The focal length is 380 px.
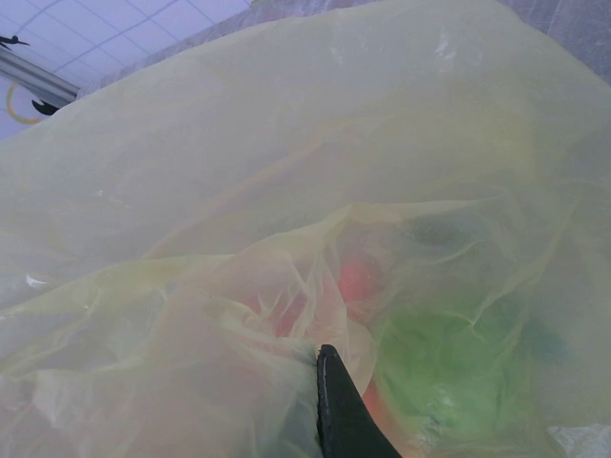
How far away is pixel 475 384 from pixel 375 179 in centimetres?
14.7

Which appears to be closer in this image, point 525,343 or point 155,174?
point 525,343

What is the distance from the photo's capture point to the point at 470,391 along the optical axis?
0.20m

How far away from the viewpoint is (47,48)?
2.010ft

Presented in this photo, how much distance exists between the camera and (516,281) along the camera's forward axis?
0.701 ft

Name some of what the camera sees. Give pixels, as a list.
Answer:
- film (286,143)

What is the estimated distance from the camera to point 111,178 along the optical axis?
1.163ft

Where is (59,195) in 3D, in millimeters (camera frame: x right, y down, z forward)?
(-242, -33, 359)

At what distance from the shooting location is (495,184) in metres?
0.24

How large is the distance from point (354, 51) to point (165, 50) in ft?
1.19

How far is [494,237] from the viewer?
0.23 meters

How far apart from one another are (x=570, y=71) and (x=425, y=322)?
172mm

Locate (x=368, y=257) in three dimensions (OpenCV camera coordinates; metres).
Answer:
(0.040, 0.019, 0.252)

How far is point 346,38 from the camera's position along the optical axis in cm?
31.2

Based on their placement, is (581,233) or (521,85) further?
(521,85)

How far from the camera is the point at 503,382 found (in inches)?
7.89

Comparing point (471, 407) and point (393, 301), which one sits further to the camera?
point (393, 301)

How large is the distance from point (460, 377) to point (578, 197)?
0.400 feet
